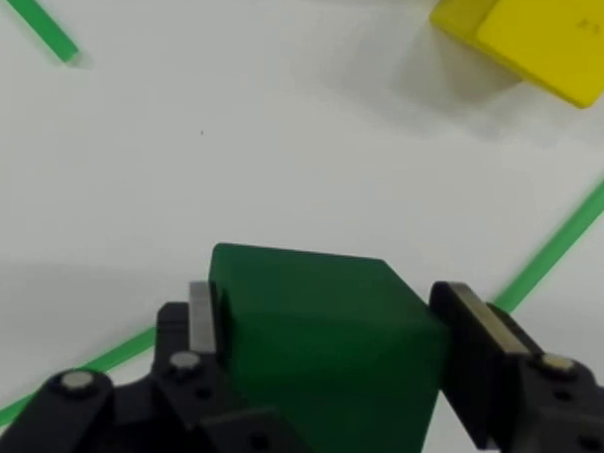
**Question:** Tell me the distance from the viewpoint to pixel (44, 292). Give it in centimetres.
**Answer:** ~30.7 centimetres

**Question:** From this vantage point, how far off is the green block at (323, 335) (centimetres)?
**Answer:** ~15.2 centimetres

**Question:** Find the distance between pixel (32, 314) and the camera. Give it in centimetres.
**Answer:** ~31.1 centimetres

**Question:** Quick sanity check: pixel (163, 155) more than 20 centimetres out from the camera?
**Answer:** Yes

